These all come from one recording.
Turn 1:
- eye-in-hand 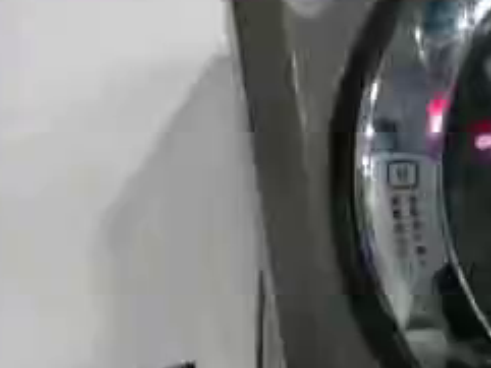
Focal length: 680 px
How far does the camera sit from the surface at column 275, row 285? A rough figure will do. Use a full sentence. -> The camera is 58 cm from the surface at column 275, row 285.
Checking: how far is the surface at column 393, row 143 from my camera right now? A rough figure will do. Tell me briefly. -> Around 56 cm.
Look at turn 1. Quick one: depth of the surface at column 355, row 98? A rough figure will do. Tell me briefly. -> That's 58 cm.
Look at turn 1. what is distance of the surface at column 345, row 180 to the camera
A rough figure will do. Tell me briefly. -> It's roughly 57 cm from the lens.
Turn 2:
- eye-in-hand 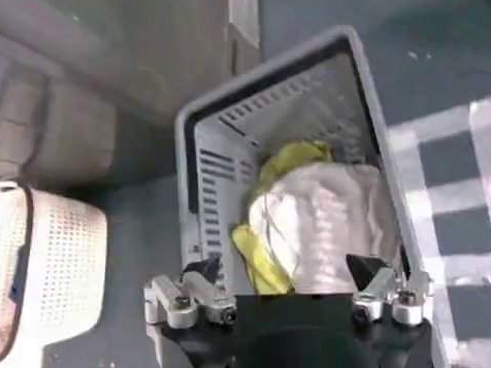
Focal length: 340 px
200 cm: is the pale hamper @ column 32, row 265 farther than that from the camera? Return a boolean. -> false
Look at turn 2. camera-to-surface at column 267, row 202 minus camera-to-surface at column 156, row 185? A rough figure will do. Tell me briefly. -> I'd say -31 cm.
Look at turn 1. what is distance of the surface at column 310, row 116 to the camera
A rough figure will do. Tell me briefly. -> 60 cm, roughly.
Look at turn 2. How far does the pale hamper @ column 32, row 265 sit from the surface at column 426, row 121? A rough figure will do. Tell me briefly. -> Around 74 cm, point to point.
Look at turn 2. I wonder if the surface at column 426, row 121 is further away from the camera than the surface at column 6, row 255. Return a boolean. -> false
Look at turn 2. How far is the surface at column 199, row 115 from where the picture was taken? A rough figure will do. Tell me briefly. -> It's about 48 cm away.
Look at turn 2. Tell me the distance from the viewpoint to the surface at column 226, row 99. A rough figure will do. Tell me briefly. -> 46 cm.
